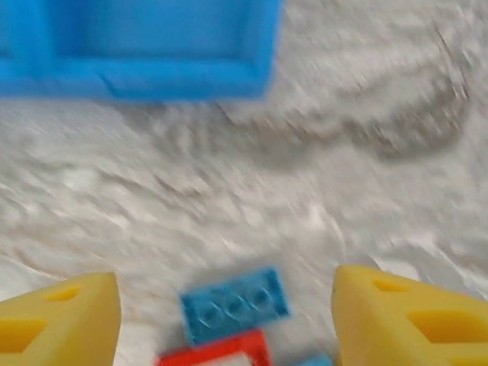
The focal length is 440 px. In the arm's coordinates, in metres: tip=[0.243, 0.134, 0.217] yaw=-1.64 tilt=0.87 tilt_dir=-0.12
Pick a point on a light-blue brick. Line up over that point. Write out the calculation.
Light-blue brick: at (235, 304)
Spot straight below the gripper: (208, 310)
Offset right in the picture ≈ 0.016 m
Offset up in the picture ≈ 0.003 m
Picture right, in the arm's axes = (cos(yaw), sin(yaw)) = (cos(-1.64), sin(-1.64)) = (-0.069, -0.998)
Picture up, in the arm's axes = (-sin(yaw), cos(yaw)) = (0.998, -0.069)
Move = offset right × picture right + offset up × picture up = 0.016 × (-0.069, -0.998) + 0.003 × (0.998, -0.069) = (0.002, -0.016) m
Goal = tip + move = (0.243, 0.134) + (0.002, -0.016) = (0.245, 0.118) m
Distance to move = √(0.002² + (-0.016)²) = 0.016 m
Lined up before the move (within 0.02 m)? 0.016 < 0.02, so yes
